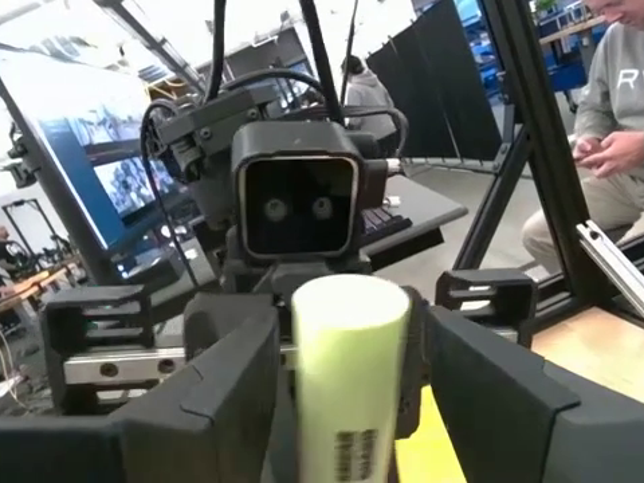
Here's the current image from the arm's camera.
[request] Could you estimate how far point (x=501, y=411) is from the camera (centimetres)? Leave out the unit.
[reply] 7.1
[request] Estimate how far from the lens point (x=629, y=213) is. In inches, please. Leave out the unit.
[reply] 47.5
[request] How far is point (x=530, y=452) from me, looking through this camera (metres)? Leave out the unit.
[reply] 0.063
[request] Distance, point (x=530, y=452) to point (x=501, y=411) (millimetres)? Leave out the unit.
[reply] 8
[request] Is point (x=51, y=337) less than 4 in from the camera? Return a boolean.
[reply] false
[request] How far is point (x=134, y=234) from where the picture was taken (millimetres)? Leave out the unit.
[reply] 939
